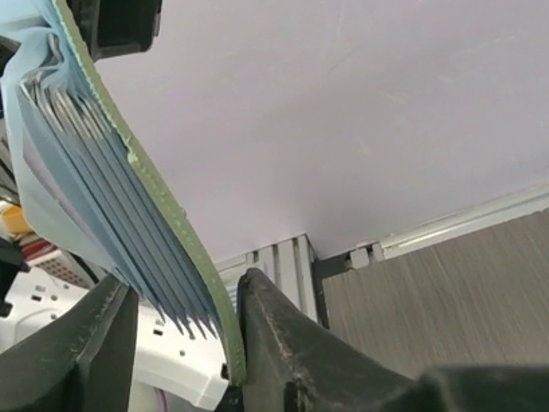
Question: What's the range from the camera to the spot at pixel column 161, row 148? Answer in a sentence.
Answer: The spot at pixel column 161, row 148 sits about 72.9 centimeters away.

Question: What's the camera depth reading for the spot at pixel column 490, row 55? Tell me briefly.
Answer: Depth: 67.8 centimeters.

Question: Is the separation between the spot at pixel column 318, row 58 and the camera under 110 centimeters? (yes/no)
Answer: Yes.

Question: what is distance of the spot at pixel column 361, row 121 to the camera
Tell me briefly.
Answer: Around 72.1 centimeters.

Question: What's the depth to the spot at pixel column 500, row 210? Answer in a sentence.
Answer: The spot at pixel column 500, row 210 sits about 74.0 centimeters away.

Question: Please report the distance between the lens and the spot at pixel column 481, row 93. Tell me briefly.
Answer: 70.6 centimeters.

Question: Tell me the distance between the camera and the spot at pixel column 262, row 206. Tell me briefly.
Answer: Maybe 78.8 centimeters.

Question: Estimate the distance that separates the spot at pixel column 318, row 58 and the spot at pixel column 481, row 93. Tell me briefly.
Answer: Best guess: 19.4 centimeters.

